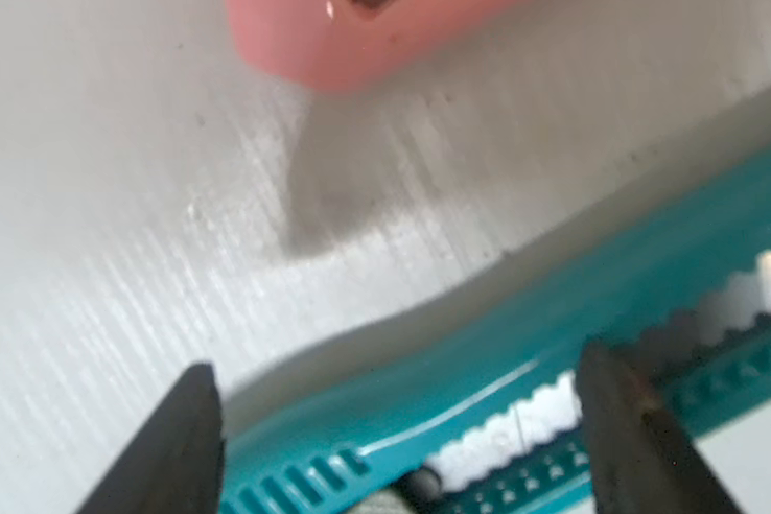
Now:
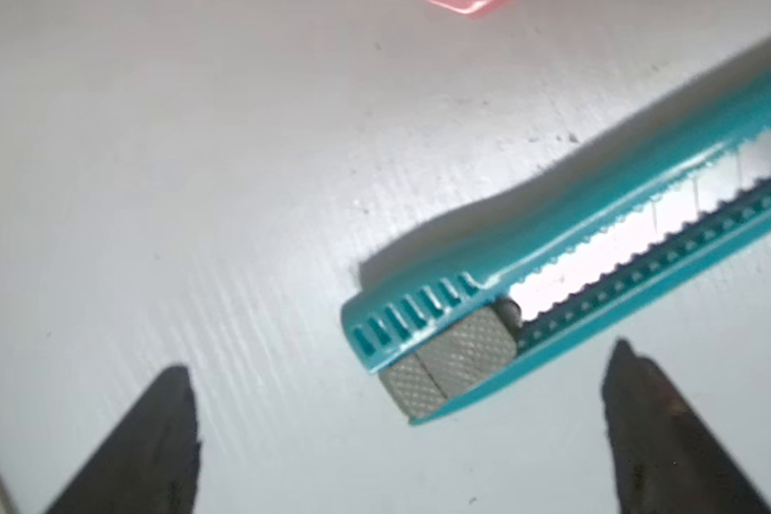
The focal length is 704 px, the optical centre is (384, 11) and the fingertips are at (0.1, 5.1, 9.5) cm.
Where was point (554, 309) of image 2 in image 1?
[488, 480]
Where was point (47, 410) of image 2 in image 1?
out of view
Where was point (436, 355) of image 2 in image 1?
out of view
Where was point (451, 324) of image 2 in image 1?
out of view
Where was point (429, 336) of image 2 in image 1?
out of view
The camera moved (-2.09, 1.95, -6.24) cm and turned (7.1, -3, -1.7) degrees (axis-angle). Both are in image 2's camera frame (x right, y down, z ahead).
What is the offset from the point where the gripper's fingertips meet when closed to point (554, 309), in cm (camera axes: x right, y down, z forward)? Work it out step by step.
Same point in image 1: (488, 480)
Lens distortion: small
Without the rotation = (488, 480) rotated by (-7.1, 3, 1.7) degrees = (521, 627)
Shift in y = 627 − 309 = 318 px
Pixels from centre = 627 − 11 = 616 px
Depth = (focal length × move down − pixels from centre × move ahead) ÷ shift = (704 × 1.95 − 616 × (-6.24)) ÷ 318 = (1372.8 − (-3843.84)) ÷ 318 = 5216.64 ÷ 318 = 16.4 cm
Right of the camera ≈ 4.0 cm
Down from the camera ≈ 6.5 cm
From the fingertips = (right, down, depth) − fingertips = (4.0, 6.5, 16.4) − (0.1, 5.1, 9.5) = (3.9, 1.4, 6.9) cm
Between the fingers? no
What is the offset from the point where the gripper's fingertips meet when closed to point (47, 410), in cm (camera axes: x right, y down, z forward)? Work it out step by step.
Same point in image 1: out of view, so can't triangulate
Depth ≈ 21.4 cm
Right of the camera ≈ -10.3 cm
Down from the camera ≈ 11.4 cm
From the fingertips = (right, down, depth) − fingertips = (-10.3, 11.4, 21.4) − (0.1, 5.1, 9.5) = (-10.4, 6.3, 11.9) cm
Between the fingers? no
